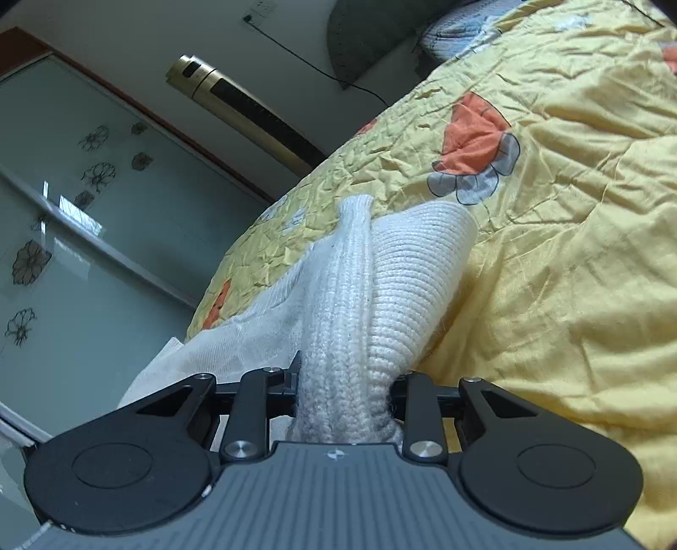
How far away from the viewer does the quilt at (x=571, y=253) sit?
14.4 cm.

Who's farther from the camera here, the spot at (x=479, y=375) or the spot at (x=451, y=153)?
The spot at (x=451, y=153).

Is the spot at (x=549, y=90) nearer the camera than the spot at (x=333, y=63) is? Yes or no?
Yes.

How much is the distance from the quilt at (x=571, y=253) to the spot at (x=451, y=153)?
19.9 cm.

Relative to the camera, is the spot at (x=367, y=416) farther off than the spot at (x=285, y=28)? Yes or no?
No.

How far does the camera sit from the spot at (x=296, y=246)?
48.5 cm.

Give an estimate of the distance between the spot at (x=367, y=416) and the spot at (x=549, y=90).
33.4 cm.

